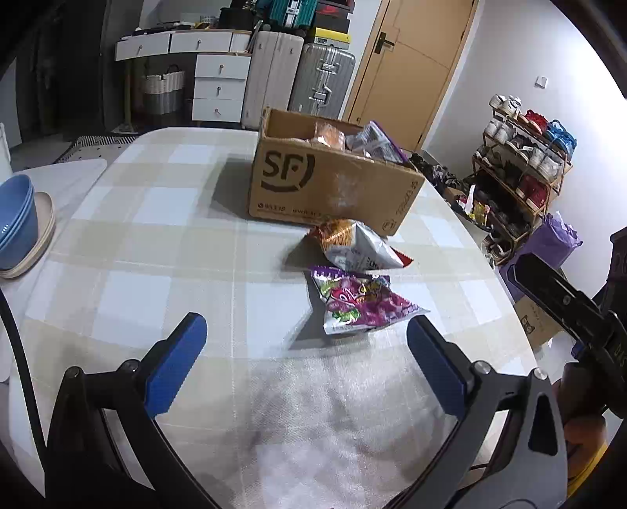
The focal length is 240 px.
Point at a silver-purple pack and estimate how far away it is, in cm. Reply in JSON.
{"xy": [376, 143], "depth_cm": 32.7}
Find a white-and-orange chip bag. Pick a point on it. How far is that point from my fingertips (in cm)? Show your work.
Where the fingertips would meet: pixel (308, 309), depth ≈ 13.1 cm
White-and-orange chip bag: pixel (353, 245), depth ≈ 24.8 cm
Forward = object depth − fingertip depth = 24.8 − 13.1 = 11.7 cm
Right of the fingertips ≈ 4.7 cm
Down from the fingertips ≈ -3.7 cm
Total distance = √(forward² + right² + down²) = √(11.7² + 4.7² + (-3.7)²) = 13.1 cm
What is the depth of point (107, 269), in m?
0.193
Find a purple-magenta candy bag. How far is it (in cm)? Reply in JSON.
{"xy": [361, 305], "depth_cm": 21.0}
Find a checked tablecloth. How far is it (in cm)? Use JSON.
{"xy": [157, 243], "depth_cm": 23.7}
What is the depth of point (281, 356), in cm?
19.2
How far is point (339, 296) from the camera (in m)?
0.224
